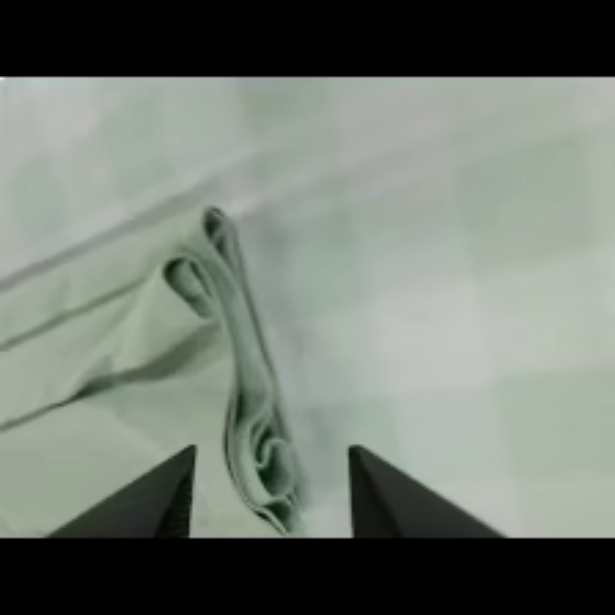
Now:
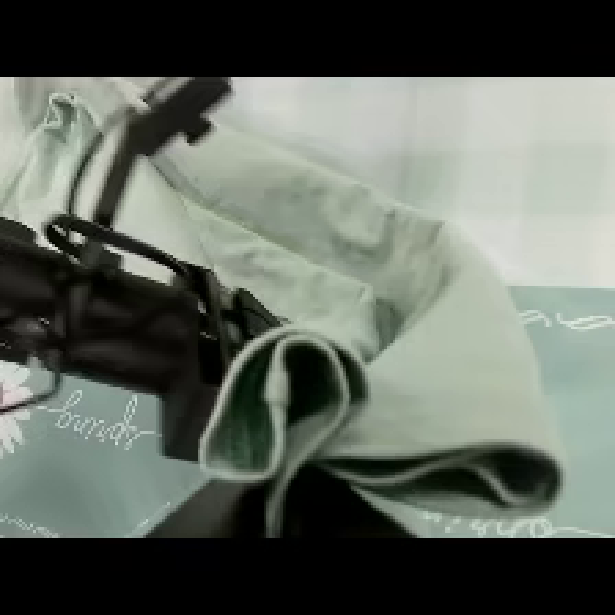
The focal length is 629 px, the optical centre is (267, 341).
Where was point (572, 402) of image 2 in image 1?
out of view
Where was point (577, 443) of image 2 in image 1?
out of view
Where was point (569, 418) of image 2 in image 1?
out of view
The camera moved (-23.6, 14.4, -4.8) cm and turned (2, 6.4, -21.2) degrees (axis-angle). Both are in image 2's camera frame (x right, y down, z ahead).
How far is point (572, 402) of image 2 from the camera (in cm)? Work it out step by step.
Match in image 1: out of view, so can't triangulate
Depth ≈ 36.3 cm
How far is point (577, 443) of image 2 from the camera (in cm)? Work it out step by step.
Match in image 1: out of view, so can't triangulate
Depth ≈ 36.2 cm
